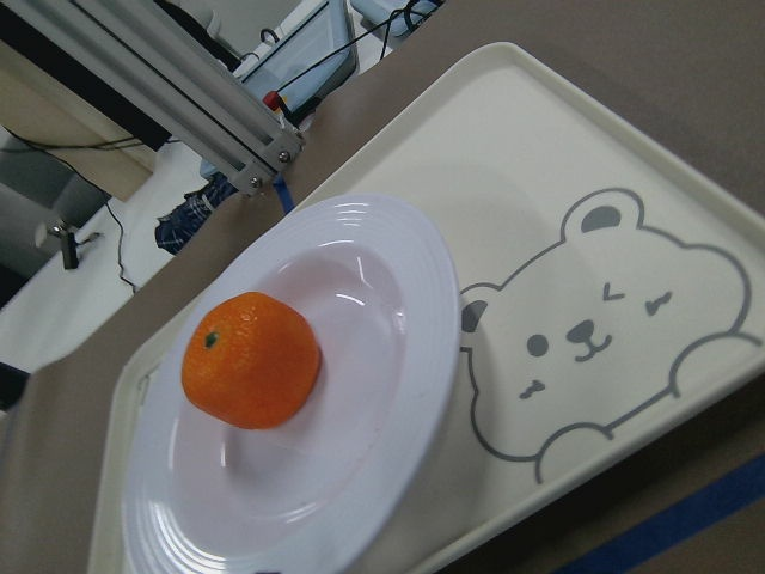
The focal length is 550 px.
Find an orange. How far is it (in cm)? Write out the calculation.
Location: (254, 355)
Opposite edges: (223, 420), (282, 302)
Size in pixels = √((282 - 223)² + (420 - 302)²) = 132 px
Actual size ≈ 6.2 cm
Distance from the camera = focal length × actual size / size in pixels = 550 × 6.2 / 132 = 25.8 cm
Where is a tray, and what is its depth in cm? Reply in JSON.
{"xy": [612, 268], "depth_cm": 22.5}
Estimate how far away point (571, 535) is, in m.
0.19
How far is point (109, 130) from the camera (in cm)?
104.1
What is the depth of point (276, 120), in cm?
44.9
